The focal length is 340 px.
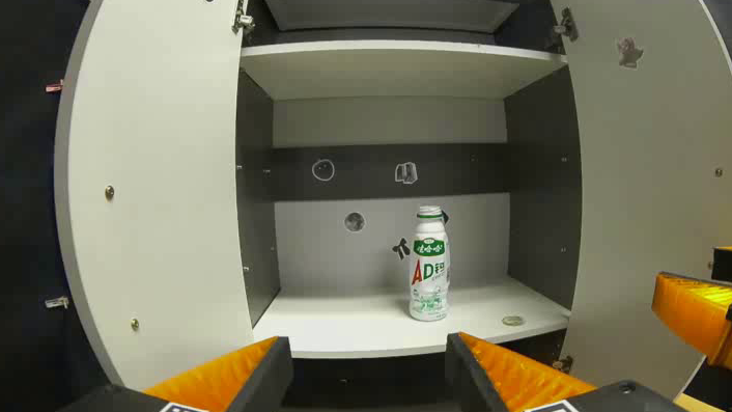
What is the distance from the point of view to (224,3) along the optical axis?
0.299 metres

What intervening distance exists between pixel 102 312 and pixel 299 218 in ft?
1.771

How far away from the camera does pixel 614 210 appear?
0.345 m

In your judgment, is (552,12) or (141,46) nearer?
(141,46)

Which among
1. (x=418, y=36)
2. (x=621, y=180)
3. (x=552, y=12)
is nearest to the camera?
(x=621, y=180)

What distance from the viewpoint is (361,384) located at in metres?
0.595

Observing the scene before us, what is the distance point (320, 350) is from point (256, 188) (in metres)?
0.316

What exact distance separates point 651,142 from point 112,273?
1.677 feet

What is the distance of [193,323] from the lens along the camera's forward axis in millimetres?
256

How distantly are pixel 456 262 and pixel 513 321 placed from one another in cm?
24.2

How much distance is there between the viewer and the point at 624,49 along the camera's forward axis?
0.898ft

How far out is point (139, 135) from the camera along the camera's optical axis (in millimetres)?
191

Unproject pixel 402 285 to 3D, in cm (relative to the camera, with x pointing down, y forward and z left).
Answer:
(19.7, 69.6, -7.9)

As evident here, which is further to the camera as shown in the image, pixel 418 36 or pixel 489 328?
pixel 418 36

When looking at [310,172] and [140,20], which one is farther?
[310,172]

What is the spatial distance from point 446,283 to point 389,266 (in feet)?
0.641

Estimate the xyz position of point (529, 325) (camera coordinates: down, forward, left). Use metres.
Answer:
(0.216, 0.444, -0.252)

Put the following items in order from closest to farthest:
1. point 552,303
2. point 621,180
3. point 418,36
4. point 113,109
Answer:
point 113,109 → point 621,180 → point 552,303 → point 418,36

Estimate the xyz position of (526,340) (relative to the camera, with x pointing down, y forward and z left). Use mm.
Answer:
(316, 567, -321)

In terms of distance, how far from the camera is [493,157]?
0.682 meters

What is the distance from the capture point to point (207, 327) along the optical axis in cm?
28.4

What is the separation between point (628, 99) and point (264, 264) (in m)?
0.638

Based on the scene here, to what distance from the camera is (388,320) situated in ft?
1.730
